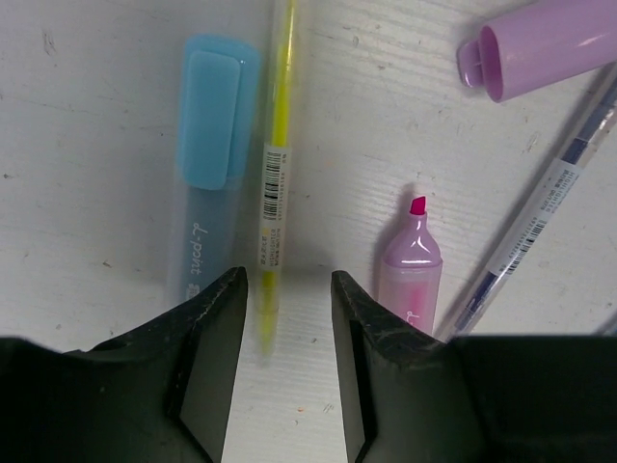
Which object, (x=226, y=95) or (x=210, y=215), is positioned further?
(x=210, y=215)

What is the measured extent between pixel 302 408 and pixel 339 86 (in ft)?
0.503

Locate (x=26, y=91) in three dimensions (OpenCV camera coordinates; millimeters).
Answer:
(-93, -49, 126)

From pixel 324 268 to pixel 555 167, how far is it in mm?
94

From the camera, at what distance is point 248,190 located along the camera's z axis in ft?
0.467

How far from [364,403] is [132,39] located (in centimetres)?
12.5

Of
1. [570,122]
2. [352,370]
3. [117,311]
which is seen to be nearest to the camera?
[352,370]

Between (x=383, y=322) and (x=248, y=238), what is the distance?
0.075m

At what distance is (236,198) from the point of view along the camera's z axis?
0.136m

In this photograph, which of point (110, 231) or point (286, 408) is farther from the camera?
point (286, 408)

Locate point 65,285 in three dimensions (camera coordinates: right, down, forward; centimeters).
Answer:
(-10.0, 2.1, 15.9)

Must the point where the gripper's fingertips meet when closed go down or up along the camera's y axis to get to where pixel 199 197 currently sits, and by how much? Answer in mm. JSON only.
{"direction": "up", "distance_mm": 30}

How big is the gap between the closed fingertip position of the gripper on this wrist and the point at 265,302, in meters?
0.017

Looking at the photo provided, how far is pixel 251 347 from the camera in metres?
0.175

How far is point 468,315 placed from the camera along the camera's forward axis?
0.543ft

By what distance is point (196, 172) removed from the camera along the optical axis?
0.400 feet

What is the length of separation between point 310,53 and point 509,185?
0.288ft

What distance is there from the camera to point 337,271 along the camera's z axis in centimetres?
14.9

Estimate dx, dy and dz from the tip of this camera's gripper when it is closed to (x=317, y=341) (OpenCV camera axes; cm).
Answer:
(1.3, 3.2, 2.4)

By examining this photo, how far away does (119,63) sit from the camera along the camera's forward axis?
0.123 meters

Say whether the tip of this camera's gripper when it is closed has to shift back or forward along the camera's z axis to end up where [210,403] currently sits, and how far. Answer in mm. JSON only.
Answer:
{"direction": "back", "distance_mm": 54}

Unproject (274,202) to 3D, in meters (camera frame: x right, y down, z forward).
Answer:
(-0.010, -0.012, 0.139)

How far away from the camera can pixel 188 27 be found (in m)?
0.119

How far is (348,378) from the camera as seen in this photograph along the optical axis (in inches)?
3.78

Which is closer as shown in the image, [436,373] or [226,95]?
[436,373]

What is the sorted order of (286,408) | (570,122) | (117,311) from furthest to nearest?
(286,408) → (117,311) → (570,122)

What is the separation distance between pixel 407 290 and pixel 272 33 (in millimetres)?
102
